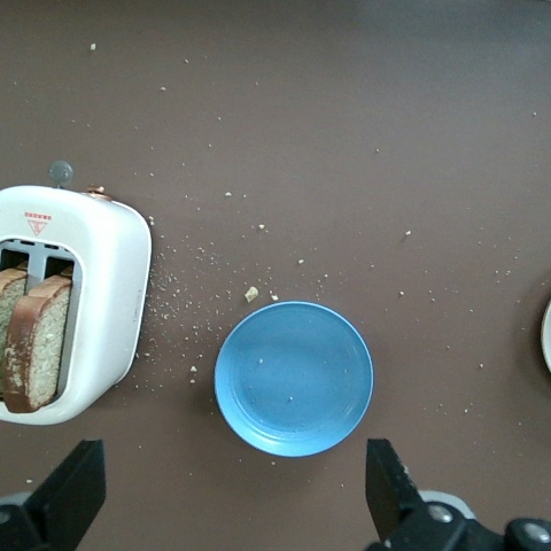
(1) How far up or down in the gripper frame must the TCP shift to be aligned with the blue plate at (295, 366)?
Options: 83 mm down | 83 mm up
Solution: 83 mm down
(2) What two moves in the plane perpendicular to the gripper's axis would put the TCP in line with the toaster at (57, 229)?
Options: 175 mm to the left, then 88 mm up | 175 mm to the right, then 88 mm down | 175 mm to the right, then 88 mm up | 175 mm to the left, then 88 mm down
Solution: 175 mm to the left, then 88 mm up
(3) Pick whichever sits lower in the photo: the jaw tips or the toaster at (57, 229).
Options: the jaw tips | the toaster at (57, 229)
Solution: the jaw tips
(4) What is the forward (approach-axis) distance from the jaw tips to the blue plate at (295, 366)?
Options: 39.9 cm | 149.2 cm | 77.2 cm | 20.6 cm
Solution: 39.9 cm
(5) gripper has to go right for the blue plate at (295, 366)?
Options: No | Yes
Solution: Yes
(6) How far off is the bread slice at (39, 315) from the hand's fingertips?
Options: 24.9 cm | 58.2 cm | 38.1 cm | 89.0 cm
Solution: 24.9 cm
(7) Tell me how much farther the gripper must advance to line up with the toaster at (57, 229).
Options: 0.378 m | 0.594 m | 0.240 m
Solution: 0.240 m
